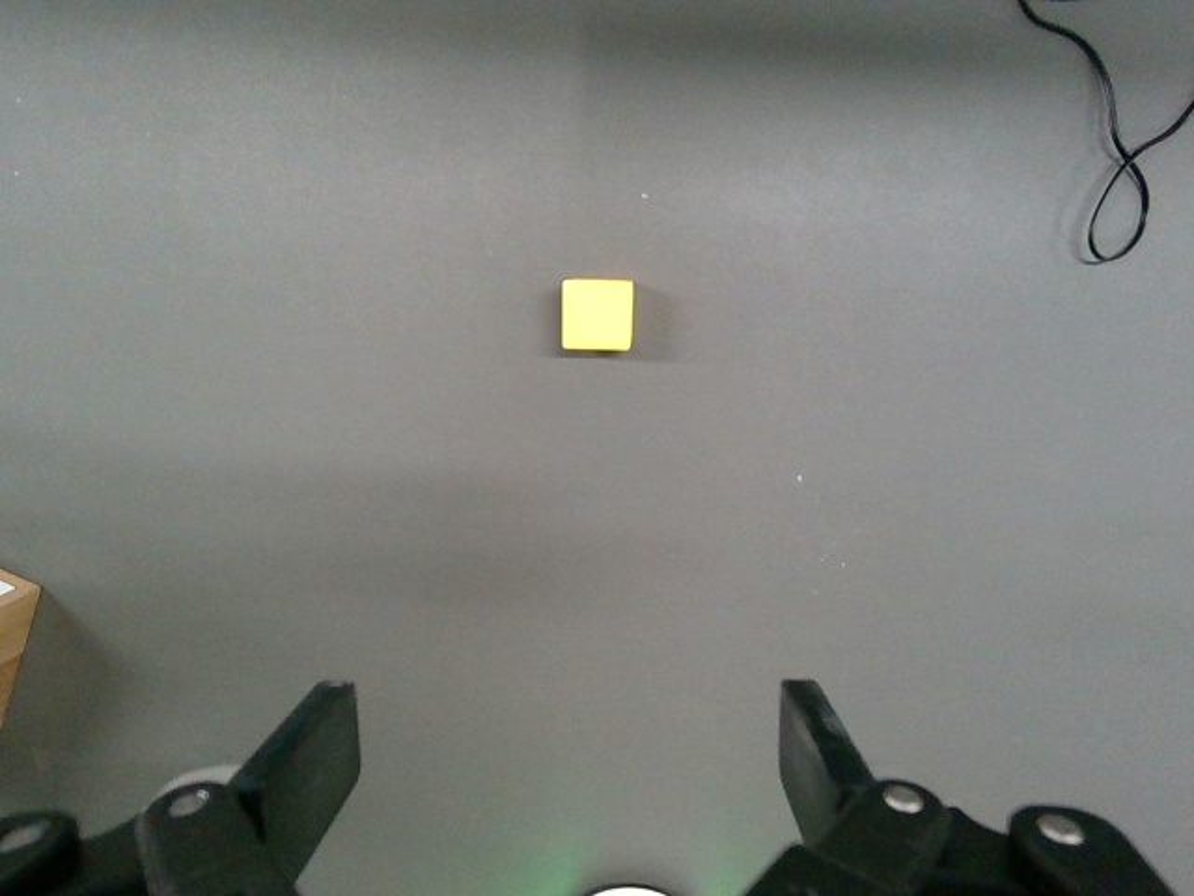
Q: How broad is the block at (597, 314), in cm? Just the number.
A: 5.5
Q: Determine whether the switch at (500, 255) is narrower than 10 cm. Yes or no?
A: Not in frame.
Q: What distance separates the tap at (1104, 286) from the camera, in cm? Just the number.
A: Can't see any tap.
